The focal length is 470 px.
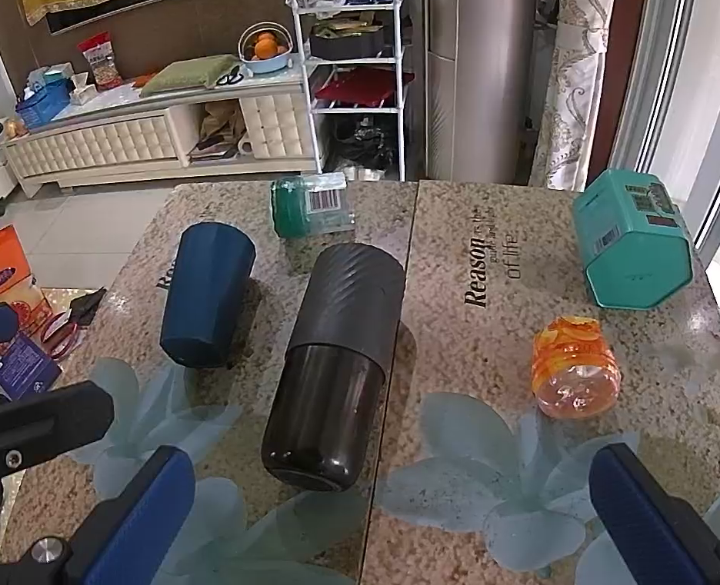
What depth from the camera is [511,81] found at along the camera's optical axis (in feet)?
4.416

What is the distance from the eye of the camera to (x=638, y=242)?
332 mm

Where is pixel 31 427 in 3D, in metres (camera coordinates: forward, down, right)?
(0.101, 0.035, -0.089)

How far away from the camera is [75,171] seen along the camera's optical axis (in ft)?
6.577

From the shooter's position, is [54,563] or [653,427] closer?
[54,563]

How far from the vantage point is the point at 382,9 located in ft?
4.044

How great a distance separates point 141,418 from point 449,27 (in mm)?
1337

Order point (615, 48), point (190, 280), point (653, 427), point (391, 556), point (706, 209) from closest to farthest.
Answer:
point (391, 556) < point (653, 427) < point (190, 280) < point (706, 209) < point (615, 48)

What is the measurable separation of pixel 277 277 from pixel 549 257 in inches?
10.73

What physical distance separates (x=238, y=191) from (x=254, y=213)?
0.194 feet

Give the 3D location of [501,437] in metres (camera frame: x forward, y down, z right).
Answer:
(0.331, 0.108, 0.106)

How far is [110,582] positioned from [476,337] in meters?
0.358

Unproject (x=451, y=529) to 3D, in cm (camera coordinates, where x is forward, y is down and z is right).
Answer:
(29.0, 16.2, 6.1)

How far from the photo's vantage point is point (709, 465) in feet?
0.927

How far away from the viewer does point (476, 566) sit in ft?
0.886

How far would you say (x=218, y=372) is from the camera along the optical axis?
0.397m

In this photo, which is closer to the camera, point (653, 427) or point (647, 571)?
point (647, 571)

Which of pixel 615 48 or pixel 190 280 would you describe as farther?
pixel 615 48

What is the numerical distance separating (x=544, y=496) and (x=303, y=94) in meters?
1.521

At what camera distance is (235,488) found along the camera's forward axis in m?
0.326

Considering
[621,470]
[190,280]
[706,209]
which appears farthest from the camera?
[706,209]

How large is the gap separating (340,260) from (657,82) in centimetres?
129.8

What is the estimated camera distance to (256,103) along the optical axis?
164.0cm
